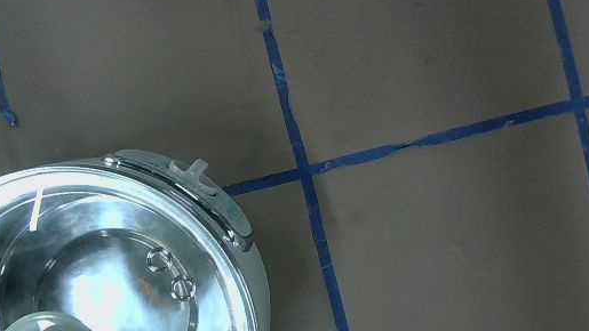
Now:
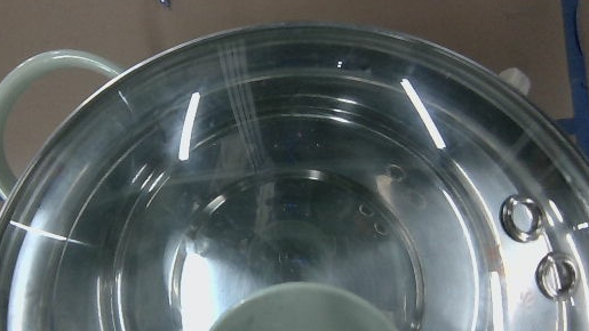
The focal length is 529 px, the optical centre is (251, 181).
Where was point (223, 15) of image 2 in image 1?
[55, 129]
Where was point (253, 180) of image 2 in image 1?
[77, 243]
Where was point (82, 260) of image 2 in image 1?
out of view
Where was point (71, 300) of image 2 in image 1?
out of view
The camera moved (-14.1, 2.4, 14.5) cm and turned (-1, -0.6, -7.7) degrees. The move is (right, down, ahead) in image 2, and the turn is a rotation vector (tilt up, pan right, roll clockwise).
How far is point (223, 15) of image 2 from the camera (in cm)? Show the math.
In image 1: (55, 129)
Lens distortion: small
Without the rotation = (55, 129) rotated by (1, 0.6, 7.7) degrees = (70, 94)
Disparity in x = 70 - 223 = -153 px
Pixels from centre = 70 - 251 = -181 px
Depth = (focal length × move right - pixels from centre × move ahead) / disparity = (529 × (-14.1) - (-181) × 14.5) / (-153) = (-7458.9 - (-2624.5)) / (-153) = -4834.4 / (-153) = 31.6 cm
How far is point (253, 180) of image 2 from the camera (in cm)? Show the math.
In image 1: (77, 243)
Lens distortion: small
Without the rotation = (77, 243) rotated by (1, 0.6, 7.7) degrees = (77, 210)
Disparity in x = 77 - 253 = -176 px
Pixels from centre = 77 - 251 = -174 px
Depth = (focal length × move right - pixels from centre × move ahead) / disparity = (529 × (-14.1) - (-174) × 14.5) / (-176) = (-7458.9 - (-2523)) / (-176) = -4935.9 / (-176) = 28.0 cm
